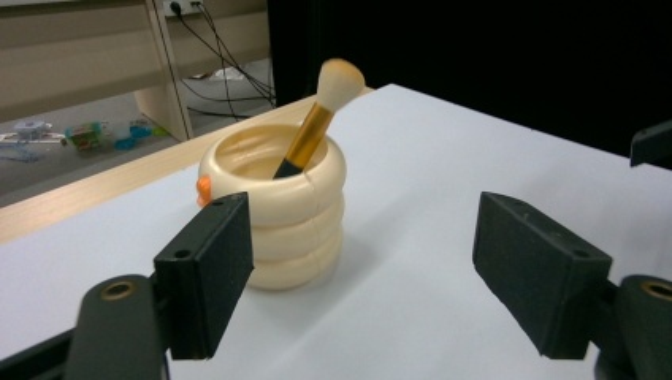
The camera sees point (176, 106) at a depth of 1641 mm.
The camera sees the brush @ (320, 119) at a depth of 233 mm.
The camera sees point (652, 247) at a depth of 310 mm.
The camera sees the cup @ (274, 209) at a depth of 212 mm.
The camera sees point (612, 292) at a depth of 68 mm.
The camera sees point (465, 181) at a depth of 388 mm.
